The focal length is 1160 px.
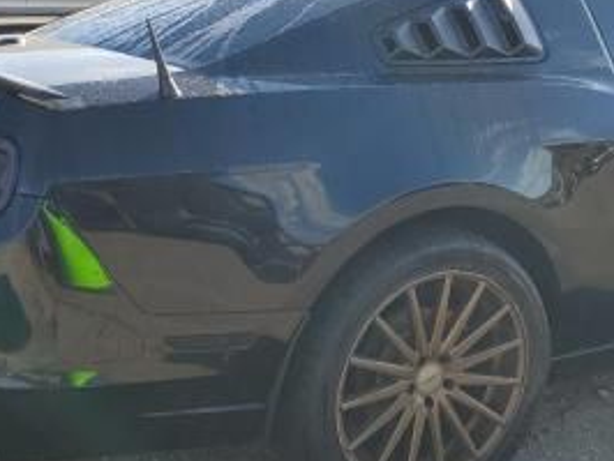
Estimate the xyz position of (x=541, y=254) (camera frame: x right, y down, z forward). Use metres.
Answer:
(0.65, 0.07, 3.20)

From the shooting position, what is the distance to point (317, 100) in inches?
112

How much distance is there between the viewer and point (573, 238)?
10.5 ft

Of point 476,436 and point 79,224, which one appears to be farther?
point 476,436

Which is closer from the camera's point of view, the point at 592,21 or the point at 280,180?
the point at 280,180

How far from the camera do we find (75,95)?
2.73 meters

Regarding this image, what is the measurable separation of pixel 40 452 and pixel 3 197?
23.9 inches

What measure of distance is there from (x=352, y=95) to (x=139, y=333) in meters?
0.78

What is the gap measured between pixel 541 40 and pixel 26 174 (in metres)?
1.48

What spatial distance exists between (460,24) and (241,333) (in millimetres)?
1052

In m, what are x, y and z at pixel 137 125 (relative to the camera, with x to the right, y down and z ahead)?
(-0.38, -0.24, 2.69)

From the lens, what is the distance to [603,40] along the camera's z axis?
336cm

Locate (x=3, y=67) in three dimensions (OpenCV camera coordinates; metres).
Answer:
(-0.74, -0.40, 2.95)

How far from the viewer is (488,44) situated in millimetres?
3155

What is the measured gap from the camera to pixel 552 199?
314cm

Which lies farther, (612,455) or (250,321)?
(612,455)

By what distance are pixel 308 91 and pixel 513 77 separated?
0.64 metres

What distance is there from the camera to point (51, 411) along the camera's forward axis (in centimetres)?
270

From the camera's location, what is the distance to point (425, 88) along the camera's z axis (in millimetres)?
3005

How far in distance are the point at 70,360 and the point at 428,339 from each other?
36.1 inches

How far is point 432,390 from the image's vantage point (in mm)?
3067
